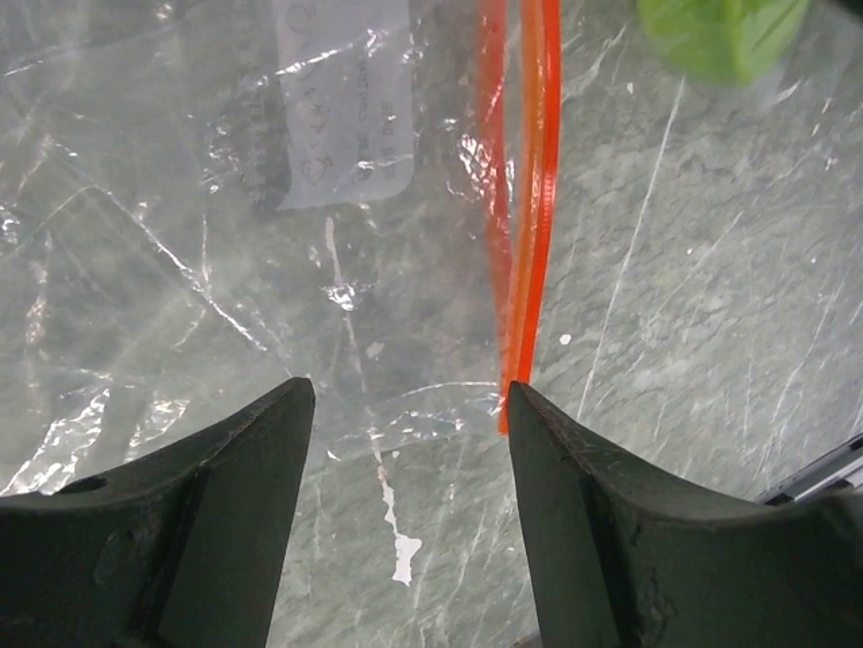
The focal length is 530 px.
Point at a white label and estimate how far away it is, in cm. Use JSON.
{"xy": [343, 47], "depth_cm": 19.5}
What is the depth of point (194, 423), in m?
0.217
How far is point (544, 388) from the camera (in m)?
0.299
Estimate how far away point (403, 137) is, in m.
0.216
